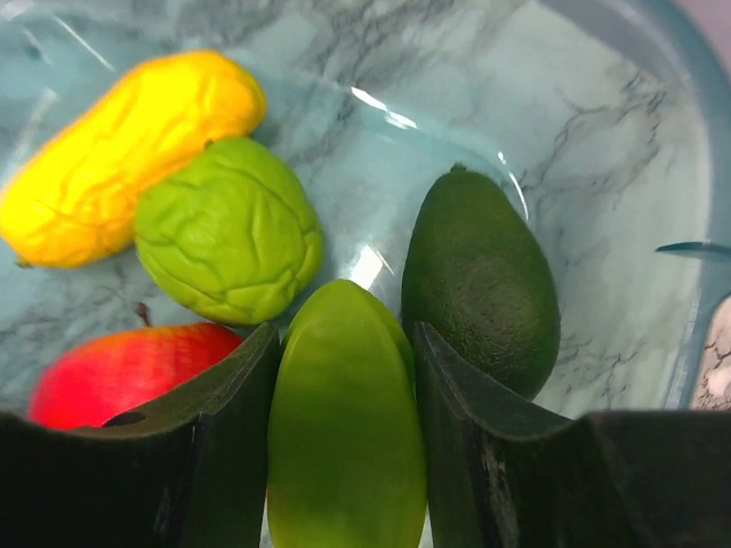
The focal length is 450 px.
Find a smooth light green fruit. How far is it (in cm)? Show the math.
Location: (343, 422)
Edge pixels: (271, 413), (417, 413)
Size in pixels = 417 - 271 = 146 px
Real size ≈ 3.9 cm
Depth = focal length · real size / size in pixels = 450 · 3.9 / 146 = 12.0 cm
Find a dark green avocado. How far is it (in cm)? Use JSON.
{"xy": [480, 274], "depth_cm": 15.9}
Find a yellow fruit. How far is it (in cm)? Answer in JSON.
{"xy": [126, 148], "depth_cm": 16.8}
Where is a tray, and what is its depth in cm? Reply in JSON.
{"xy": [640, 171], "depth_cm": 21.1}
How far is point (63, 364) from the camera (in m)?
0.15
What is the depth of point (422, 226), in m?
0.17
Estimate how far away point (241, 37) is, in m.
0.22
